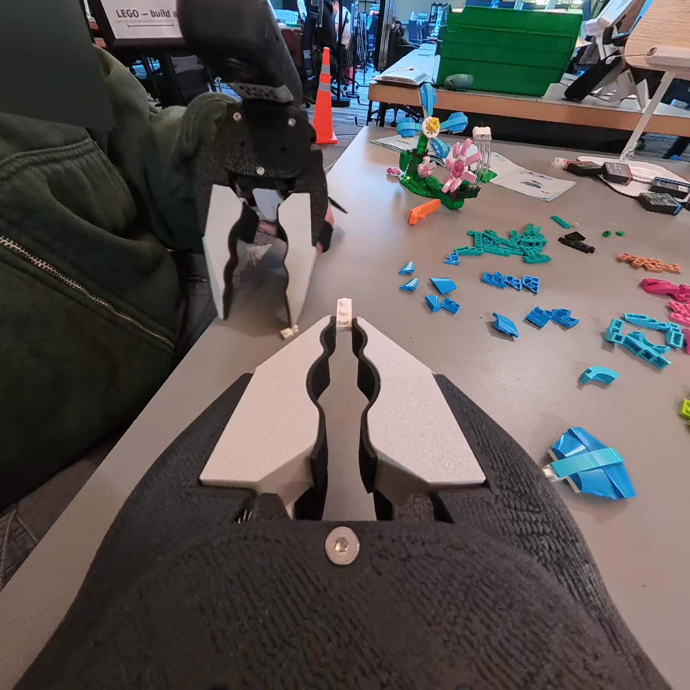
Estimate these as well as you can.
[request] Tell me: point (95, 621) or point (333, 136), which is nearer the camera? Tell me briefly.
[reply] Point (95, 621) is nearer the lens.
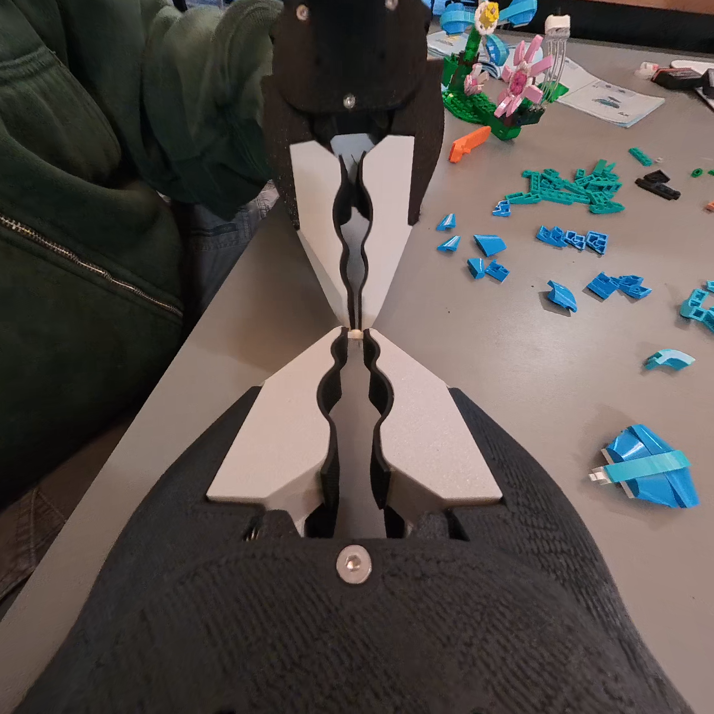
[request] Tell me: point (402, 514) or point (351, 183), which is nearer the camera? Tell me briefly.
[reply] Point (402, 514) is nearer the lens.
